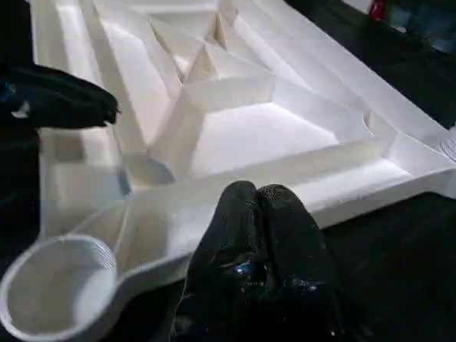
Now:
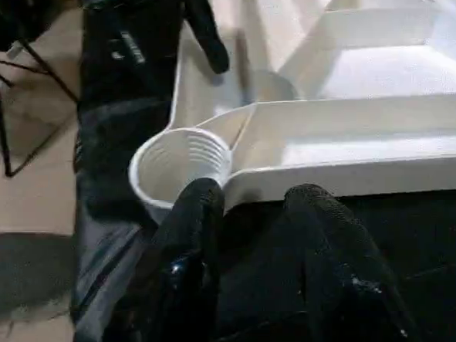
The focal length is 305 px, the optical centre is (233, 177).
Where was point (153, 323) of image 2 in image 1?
on the gripper
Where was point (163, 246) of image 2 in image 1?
on the gripper
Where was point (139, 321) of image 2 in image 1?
on the gripper
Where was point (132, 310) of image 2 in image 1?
on the gripper
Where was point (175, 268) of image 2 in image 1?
on the gripper
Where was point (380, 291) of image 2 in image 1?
on the gripper
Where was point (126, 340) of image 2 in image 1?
on the gripper
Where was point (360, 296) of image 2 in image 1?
on the gripper
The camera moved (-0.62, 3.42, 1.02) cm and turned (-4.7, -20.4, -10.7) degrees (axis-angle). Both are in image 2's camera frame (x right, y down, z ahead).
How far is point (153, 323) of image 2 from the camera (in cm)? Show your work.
Same point in image 1: it moves with the camera, so can't triangulate
Depth: about 5.9 cm
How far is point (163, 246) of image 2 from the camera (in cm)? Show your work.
Same point in image 1: it moves with the camera, so can't triangulate
Depth: about 7.6 cm
